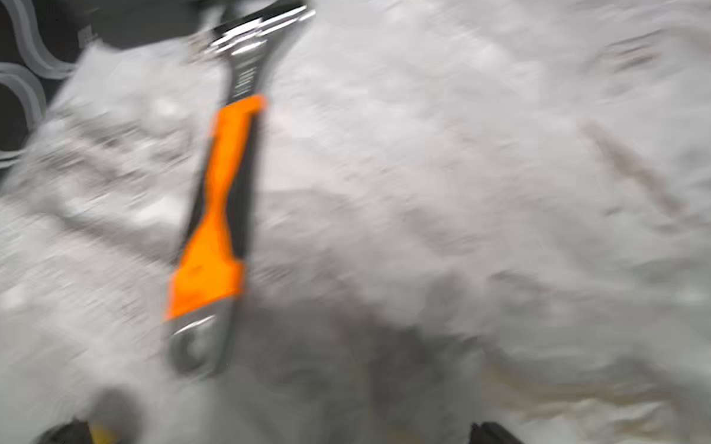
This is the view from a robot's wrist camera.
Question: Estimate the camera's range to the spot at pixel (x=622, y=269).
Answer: 0.154 meters

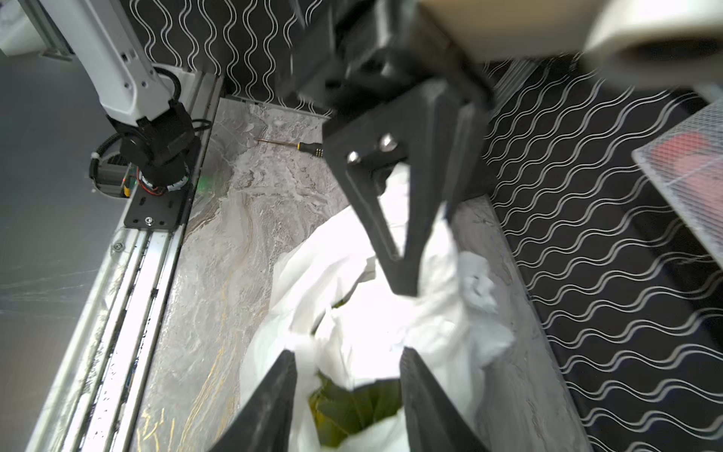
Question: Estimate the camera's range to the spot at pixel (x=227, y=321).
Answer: 0.371 meters

